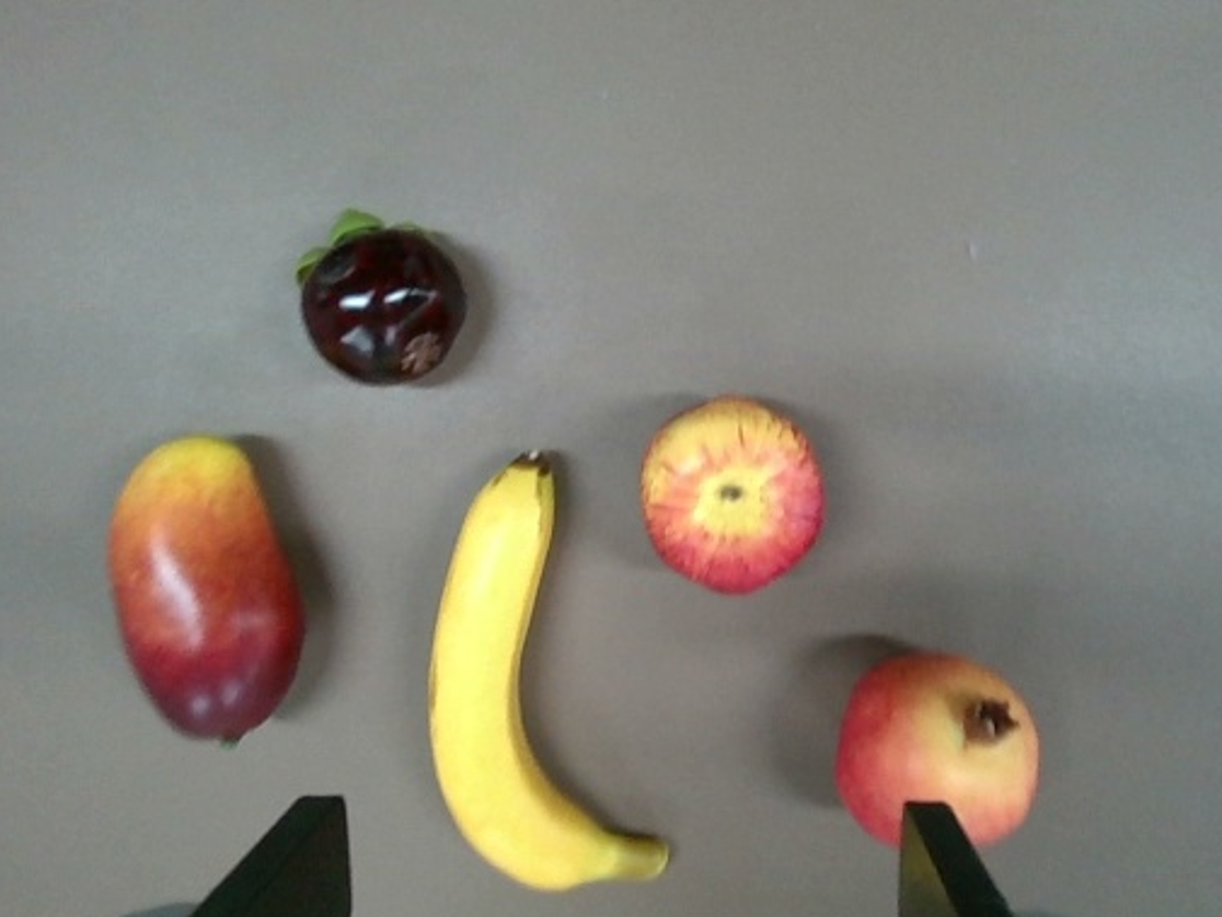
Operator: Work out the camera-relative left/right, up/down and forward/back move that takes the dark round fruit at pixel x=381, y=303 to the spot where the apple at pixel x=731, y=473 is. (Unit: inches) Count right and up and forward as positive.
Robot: (+5.0, -2.4, -0.3)
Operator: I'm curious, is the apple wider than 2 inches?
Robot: yes
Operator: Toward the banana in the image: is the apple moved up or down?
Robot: down
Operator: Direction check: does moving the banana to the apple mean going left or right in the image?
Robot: right
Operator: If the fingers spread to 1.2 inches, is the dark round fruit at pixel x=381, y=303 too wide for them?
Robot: yes
